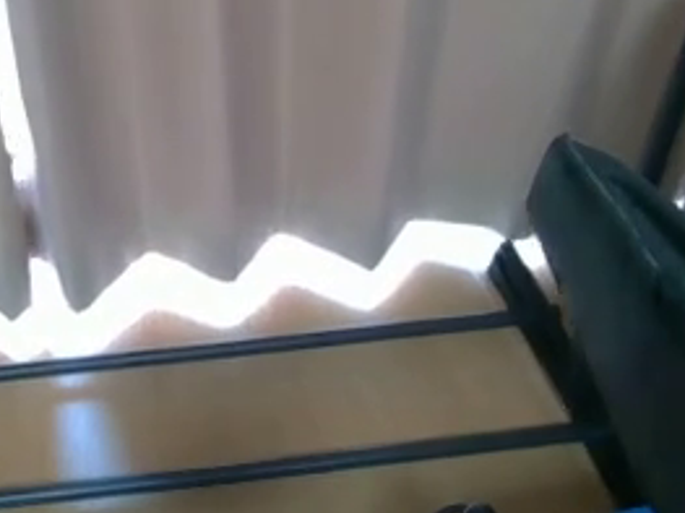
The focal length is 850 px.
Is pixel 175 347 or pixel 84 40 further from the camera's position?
pixel 175 347

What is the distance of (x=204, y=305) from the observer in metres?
1.04

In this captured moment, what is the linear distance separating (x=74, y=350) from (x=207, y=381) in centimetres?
16.3

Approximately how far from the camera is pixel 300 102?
93.3 cm

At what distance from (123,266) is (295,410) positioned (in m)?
0.27

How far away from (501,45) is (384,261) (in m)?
0.30

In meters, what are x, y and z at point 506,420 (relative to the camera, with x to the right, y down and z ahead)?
(0.165, 0.173, 0.976)

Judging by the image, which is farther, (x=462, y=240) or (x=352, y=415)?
(x=462, y=240)

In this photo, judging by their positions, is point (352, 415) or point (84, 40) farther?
point (352, 415)

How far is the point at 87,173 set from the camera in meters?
0.89

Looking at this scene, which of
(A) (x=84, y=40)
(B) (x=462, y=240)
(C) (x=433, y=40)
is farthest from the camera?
(B) (x=462, y=240)

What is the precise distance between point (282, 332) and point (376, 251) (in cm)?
15.6

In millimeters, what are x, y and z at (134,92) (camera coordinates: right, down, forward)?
(-219, -172, 857)

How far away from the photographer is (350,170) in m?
1.00

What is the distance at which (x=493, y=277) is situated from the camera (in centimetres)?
113.0

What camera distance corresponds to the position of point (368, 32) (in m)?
0.88

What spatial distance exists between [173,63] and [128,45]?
0.05 meters

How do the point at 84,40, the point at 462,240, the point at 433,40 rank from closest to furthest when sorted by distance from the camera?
the point at 84,40, the point at 433,40, the point at 462,240

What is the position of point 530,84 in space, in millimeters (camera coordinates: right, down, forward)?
(200, -194, 1004)

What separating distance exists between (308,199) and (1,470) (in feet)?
1.52

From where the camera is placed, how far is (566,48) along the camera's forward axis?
0.98m

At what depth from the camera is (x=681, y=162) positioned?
93.1 cm

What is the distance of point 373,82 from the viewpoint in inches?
36.08
